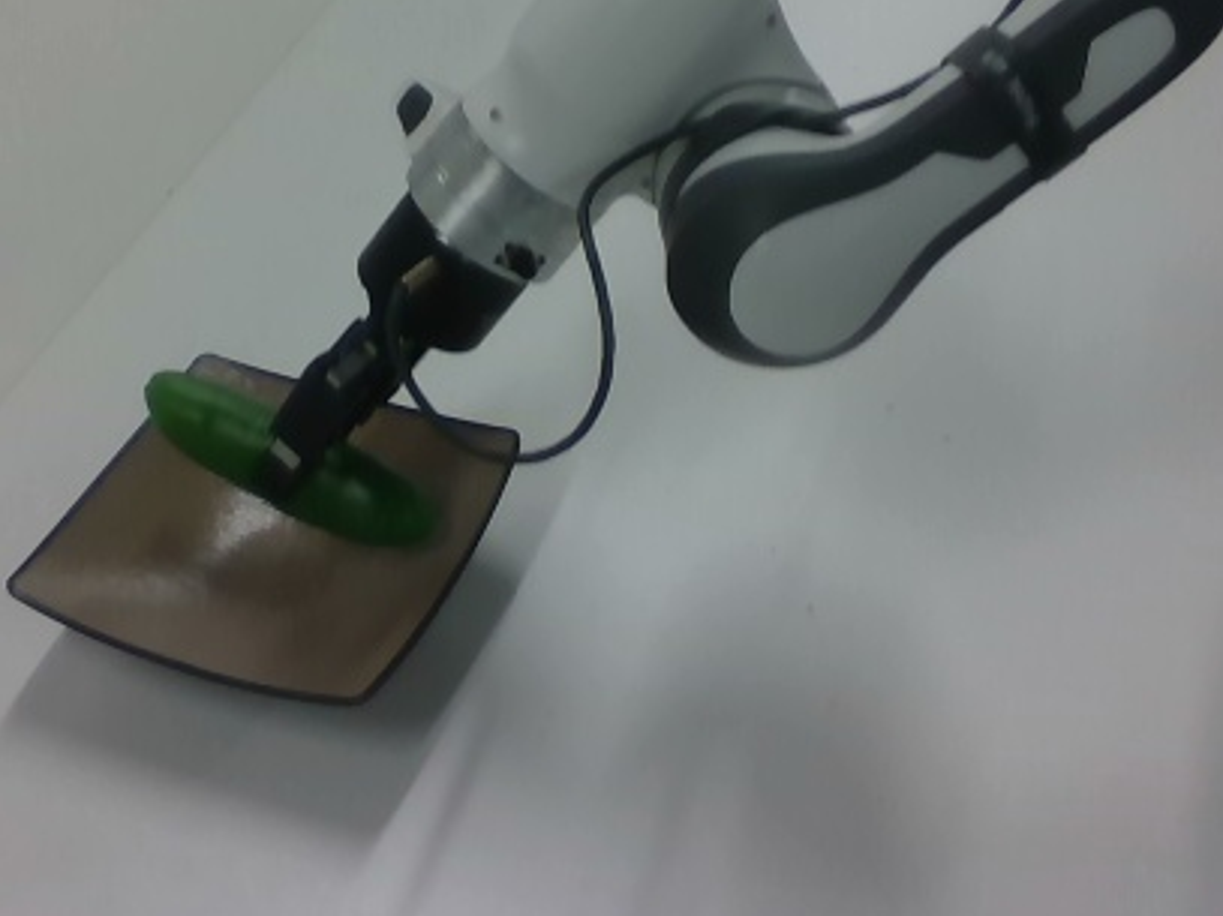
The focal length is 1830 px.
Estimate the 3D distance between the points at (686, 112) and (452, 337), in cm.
15.5
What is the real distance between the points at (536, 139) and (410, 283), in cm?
9.7
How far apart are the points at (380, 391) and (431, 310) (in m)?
0.06
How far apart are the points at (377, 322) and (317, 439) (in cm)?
6.3
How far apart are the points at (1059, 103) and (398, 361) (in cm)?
33.2
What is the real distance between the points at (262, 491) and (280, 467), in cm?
1.9
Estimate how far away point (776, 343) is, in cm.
76.7
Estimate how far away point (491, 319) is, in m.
0.88
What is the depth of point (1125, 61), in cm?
73.8
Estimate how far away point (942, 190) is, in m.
0.75
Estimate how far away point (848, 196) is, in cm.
74.6
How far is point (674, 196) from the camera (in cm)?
80.8
